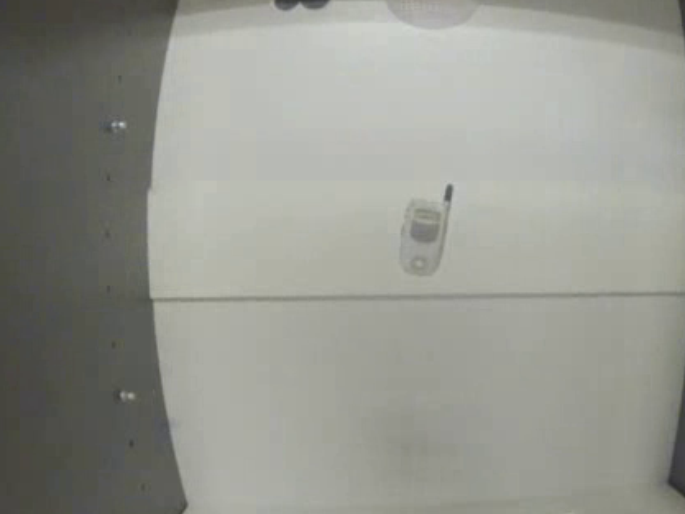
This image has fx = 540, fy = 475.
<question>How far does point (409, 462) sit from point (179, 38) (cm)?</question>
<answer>Estimated: 36.2 cm.</answer>
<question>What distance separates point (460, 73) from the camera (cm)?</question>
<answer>Depth: 31.2 cm.</answer>
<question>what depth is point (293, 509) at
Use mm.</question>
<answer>It's about 324 mm away.</answer>
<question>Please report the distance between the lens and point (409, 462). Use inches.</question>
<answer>12.5 in from the camera.</answer>
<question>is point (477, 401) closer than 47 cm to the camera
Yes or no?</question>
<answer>yes</answer>
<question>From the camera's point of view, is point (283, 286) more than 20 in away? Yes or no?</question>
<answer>no</answer>
